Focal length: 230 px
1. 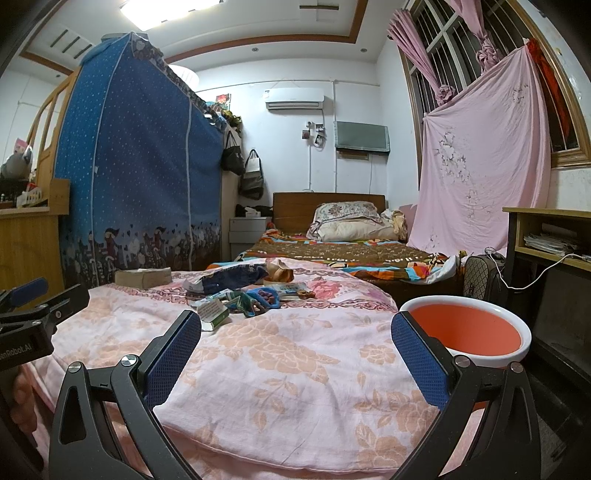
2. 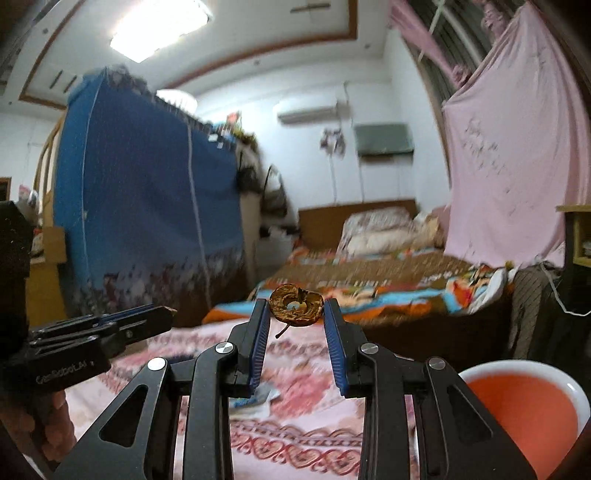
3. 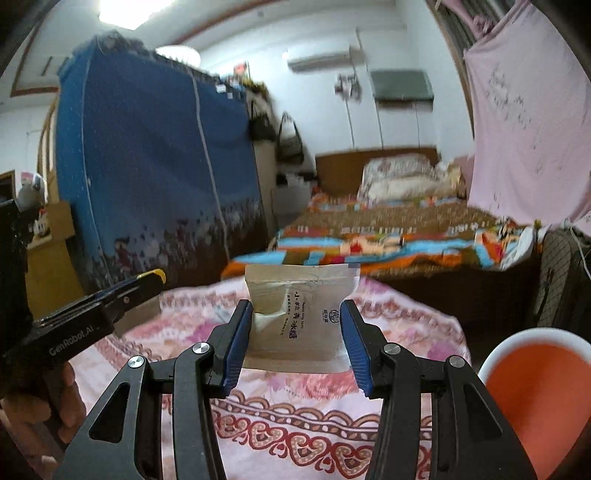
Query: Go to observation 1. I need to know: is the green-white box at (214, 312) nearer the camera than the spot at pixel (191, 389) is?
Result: No
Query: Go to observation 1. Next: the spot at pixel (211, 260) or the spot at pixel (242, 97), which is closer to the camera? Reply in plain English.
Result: The closer one is the spot at pixel (211, 260).
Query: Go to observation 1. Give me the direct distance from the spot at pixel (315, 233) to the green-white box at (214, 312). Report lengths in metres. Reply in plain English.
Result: Best guess: 2.07 m.
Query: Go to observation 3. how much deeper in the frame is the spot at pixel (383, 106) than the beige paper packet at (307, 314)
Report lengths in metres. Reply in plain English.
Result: The spot at pixel (383, 106) sits 1.96 m further back.
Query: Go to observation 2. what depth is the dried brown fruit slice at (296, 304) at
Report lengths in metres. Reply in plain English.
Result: 0.12 m.
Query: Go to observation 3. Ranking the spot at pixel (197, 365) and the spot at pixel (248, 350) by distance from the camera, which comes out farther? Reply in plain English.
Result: I'd go with the spot at pixel (248, 350).
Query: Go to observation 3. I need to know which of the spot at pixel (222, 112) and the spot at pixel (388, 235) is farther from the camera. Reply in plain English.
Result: Probably the spot at pixel (222, 112).
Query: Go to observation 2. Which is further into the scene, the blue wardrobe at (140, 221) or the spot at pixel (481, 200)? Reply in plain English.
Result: The more distant is the spot at pixel (481, 200).
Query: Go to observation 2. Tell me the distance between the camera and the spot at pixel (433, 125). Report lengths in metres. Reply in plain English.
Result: 1.58 m from the camera.
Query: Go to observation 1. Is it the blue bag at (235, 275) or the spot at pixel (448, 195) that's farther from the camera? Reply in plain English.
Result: The spot at pixel (448, 195) is farther.
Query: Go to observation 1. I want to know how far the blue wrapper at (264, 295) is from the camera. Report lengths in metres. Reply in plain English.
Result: I'd say 0.30 m.
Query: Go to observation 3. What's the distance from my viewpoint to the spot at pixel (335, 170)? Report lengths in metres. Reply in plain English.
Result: Around 2.37 m.
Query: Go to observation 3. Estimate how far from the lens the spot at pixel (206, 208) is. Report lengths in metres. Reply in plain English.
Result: Roughly 1.20 m.
